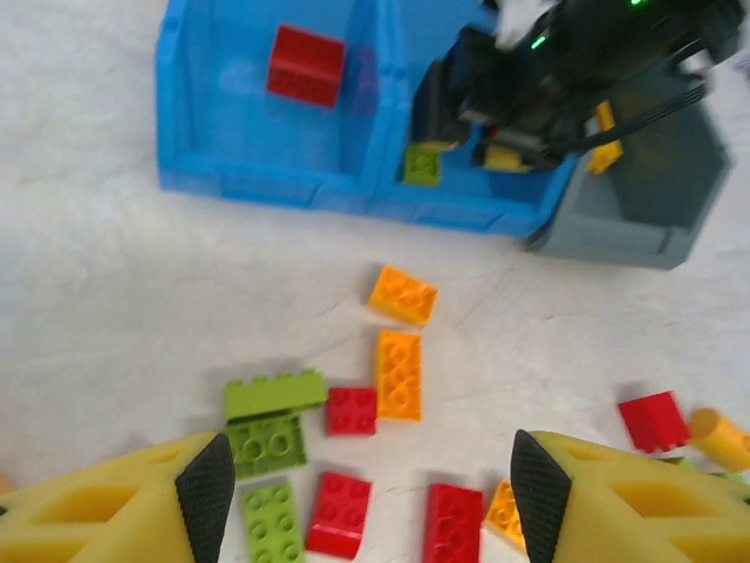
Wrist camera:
length estimate for the orange brick near 400,348 (centimetres): 6.2
the red cube near 306,73 aperture needed (centimetres): 6.3
the orange brick near 400,348 real width (centimetres): 3.3
farther item, the red cube near 306,73 vs the orange brick near 400,348: red cube
